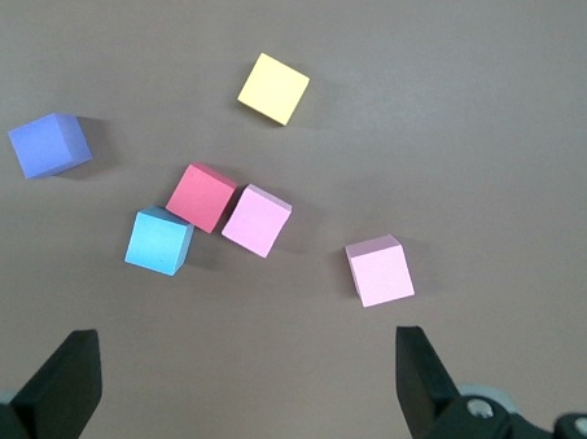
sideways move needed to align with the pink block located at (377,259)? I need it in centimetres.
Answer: About 12.4 centimetres right, I think.
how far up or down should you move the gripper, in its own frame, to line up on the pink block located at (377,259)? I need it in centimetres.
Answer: For the arm to point straight at the pink block located at (377,259), its up/down shift in the gripper's frame is 10.7 centimetres down.
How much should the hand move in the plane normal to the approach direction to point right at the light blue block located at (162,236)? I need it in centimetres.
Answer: The gripper should go 12.3 centimetres left and 8.3 centimetres down.
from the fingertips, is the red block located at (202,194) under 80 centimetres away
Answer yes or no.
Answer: yes
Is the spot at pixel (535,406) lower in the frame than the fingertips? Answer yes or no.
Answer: Yes.
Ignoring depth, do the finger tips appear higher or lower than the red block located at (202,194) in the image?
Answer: The finger tips are lower in the image.
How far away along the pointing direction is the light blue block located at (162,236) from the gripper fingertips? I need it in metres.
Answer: 0.411 metres in the pointing direction.
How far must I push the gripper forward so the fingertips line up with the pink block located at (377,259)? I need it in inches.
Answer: 15.7 inches.
